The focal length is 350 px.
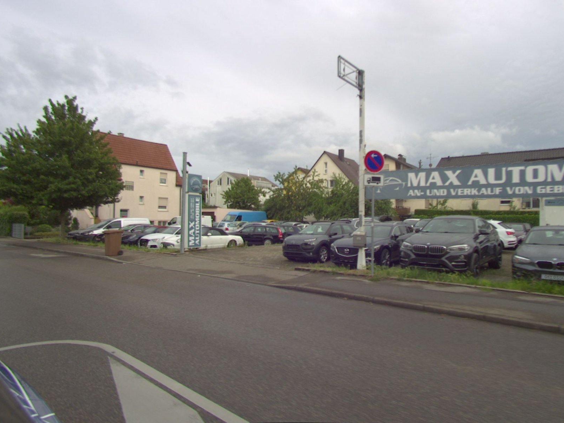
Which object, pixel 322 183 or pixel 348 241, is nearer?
pixel 348 241

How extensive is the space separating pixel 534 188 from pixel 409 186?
111 inches

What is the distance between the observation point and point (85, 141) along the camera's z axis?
22.5 m

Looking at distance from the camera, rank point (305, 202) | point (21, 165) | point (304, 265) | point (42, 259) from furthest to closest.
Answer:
1. point (305, 202)
2. point (21, 165)
3. point (42, 259)
4. point (304, 265)

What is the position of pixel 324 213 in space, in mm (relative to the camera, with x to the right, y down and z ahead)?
(4244, 204, 34271)

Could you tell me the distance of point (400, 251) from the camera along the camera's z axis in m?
9.26

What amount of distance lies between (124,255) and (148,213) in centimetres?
2570

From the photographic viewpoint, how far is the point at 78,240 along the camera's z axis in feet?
77.4

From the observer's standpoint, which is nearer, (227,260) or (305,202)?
(227,260)

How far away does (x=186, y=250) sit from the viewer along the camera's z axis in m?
16.5

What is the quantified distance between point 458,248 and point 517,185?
1.99 metres

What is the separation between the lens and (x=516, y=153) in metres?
36.1

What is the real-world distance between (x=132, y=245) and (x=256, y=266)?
10251 mm

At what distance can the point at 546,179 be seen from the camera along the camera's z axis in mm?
7450

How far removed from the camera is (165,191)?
4146cm

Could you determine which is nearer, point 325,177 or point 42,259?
point 42,259

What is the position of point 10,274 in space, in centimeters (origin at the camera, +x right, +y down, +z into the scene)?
(-781, 177, 1052)

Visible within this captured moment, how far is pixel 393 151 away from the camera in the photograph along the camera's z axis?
9.03 m

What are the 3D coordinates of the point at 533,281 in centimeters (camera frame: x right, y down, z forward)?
(555, 151, 752)

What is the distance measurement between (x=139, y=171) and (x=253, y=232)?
21670 mm

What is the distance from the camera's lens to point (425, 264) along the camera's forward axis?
9216 mm

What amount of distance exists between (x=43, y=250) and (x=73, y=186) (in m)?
4.34

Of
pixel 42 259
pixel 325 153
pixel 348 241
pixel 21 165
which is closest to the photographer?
pixel 348 241
